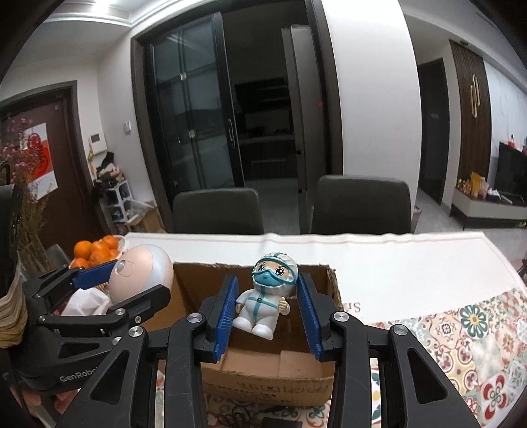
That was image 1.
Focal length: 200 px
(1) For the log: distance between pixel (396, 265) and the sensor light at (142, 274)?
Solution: The 3D distance between pixel (396, 265) and the sensor light at (142, 274) comes to 49.6 cm.
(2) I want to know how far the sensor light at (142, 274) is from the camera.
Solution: Measured from the camera, the sensor light at (142, 274) is 13.3 cm away.
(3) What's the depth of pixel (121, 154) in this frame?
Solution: Measured from the camera, pixel (121, 154) is 145.6 cm away.
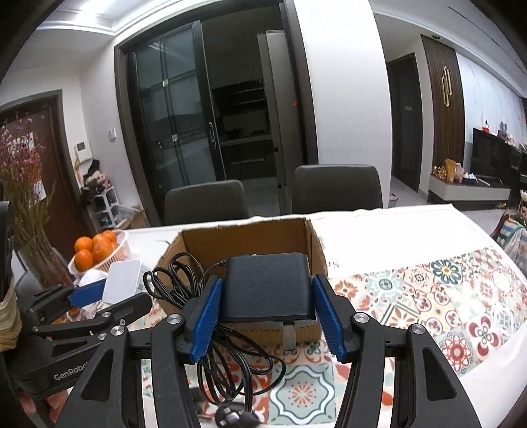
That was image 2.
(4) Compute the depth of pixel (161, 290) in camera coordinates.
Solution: Pixel (161, 290) is at a depth of 11.4 cm.
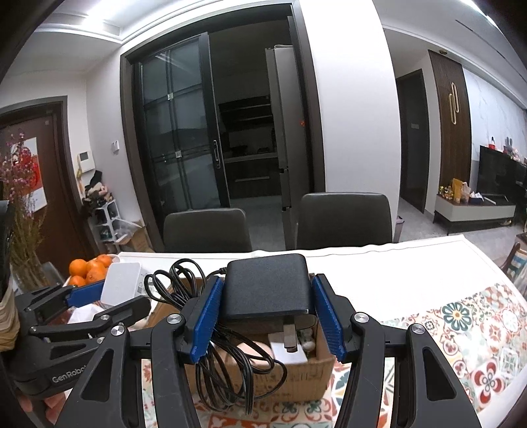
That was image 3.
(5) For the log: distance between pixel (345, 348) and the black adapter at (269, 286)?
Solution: The actual distance between pixel (345, 348) and the black adapter at (269, 286) is close to 5.4 cm.
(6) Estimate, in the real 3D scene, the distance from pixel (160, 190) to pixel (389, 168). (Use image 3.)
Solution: Measured in 3D, the distance from pixel (160, 190) to pixel (389, 168) is 185.0 cm.
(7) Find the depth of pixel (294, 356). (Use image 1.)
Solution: The camera depth at pixel (294, 356) is 26.6 cm.
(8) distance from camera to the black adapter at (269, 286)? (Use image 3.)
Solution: The z-distance from the camera to the black adapter at (269, 286) is 10.7 cm.
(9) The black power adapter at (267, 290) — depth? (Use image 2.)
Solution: The range from the camera to the black power adapter at (267, 290) is 10.5 cm.
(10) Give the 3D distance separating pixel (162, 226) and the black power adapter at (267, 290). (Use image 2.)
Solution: A string stretched from pixel (162, 226) to the black power adapter at (267, 290) would measure 201.1 cm.
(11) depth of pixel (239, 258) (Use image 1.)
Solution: The range from the camera to pixel (239, 258) is 52.3 cm.
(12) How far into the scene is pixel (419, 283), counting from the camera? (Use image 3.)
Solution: Seen from the camera, pixel (419, 283) lies at a depth of 39.0 cm.
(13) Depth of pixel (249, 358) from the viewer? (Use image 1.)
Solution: From the lens, pixel (249, 358) is about 27.4 cm away.
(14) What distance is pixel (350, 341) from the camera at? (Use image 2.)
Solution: Pixel (350, 341) sits 6.6 cm from the camera.
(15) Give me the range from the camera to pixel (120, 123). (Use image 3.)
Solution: The camera sees pixel (120, 123) at a depth of 123.6 cm.
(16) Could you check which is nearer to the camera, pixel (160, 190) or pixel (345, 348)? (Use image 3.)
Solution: Of pixel (160, 190) and pixel (345, 348), the shallower in depth is pixel (345, 348).
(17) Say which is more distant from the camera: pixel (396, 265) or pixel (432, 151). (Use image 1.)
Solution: Comparing pixel (432, 151) and pixel (396, 265), the more distant object is pixel (432, 151).
